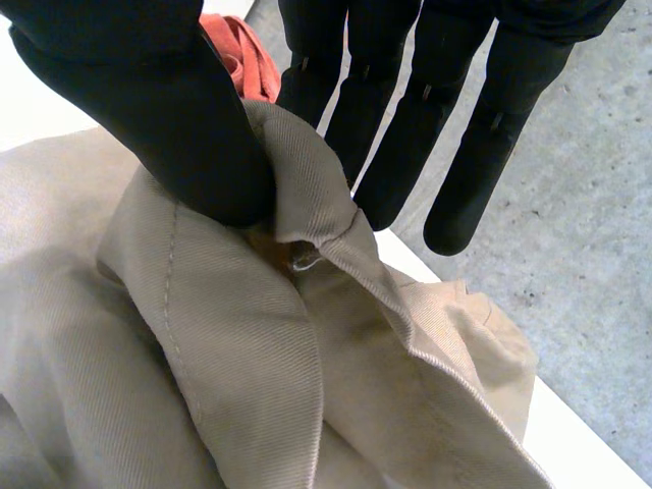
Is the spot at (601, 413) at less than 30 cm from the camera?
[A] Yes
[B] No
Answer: [B]
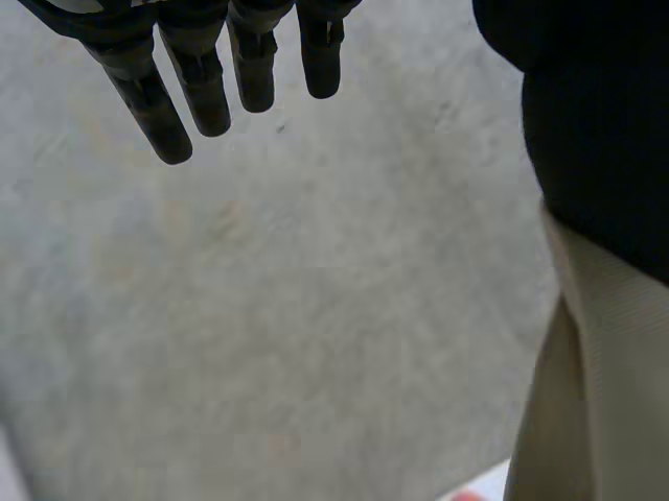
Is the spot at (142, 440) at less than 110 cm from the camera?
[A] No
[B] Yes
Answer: [B]
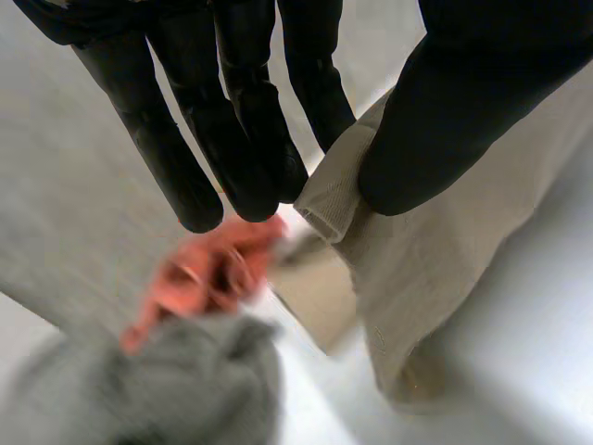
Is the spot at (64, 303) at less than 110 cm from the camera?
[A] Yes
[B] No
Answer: [A]
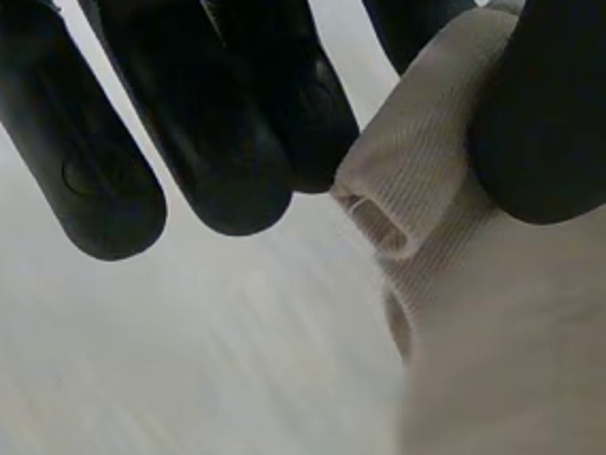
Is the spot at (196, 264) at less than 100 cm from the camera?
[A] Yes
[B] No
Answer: [A]
